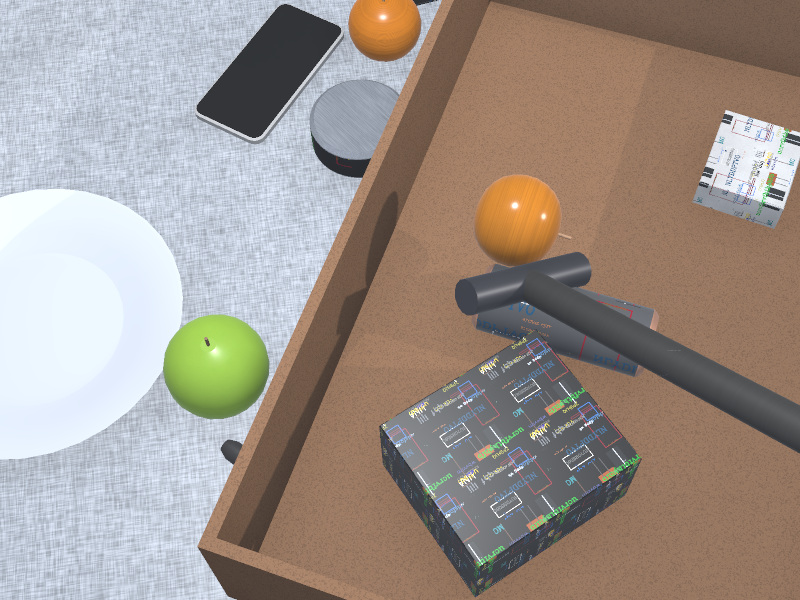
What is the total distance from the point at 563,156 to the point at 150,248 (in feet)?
1.169

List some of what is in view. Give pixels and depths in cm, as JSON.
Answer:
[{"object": "hammer", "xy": [630, 340], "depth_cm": 73.6}, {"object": "can", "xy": [350, 124], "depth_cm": 94.6}]

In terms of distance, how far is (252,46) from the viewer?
1025mm

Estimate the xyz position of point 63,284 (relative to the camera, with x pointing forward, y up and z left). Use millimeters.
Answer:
(912, 13, 273)

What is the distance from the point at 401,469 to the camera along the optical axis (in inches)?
30.62

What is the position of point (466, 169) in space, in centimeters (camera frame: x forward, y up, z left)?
(96.0, 11.2, -5.7)

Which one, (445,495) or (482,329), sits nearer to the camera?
(445,495)

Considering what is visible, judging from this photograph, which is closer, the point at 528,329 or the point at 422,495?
the point at 422,495

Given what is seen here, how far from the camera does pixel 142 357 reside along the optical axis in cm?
86.7

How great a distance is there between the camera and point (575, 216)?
935 millimetres

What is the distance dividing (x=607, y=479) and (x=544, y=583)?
0.320 feet

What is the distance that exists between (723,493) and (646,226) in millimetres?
233

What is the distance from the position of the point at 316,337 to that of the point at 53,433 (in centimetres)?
21.9

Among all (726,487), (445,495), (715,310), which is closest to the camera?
(445,495)

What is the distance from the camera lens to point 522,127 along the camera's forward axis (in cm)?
98.1

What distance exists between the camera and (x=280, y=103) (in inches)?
39.08

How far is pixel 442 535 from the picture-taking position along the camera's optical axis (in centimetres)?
77.1

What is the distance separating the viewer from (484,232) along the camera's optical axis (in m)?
0.830
